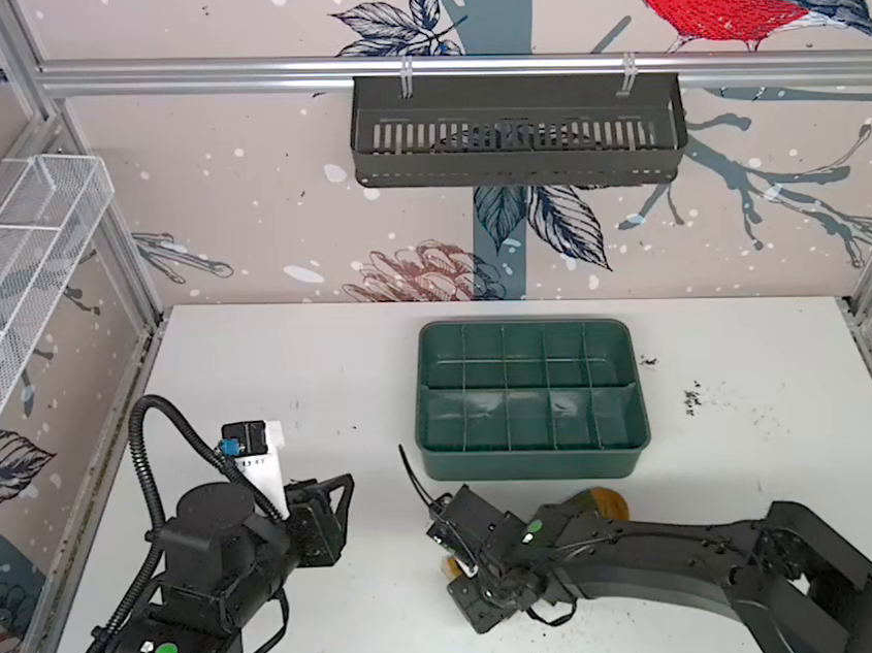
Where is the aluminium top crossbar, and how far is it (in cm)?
(59, 74), 93.8 cm
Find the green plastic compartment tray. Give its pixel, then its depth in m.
(499, 399), 1.088 m
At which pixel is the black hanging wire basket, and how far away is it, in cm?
(410, 130), 95.2 cm
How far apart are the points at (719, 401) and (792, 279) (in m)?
0.280
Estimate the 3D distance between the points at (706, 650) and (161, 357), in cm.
89.1
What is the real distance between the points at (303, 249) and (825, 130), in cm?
77.7
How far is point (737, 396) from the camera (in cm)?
111.4
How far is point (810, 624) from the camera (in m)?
0.492
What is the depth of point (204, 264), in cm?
120.1
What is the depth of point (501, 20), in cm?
93.1
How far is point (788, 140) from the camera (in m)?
1.050
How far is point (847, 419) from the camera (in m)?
1.083
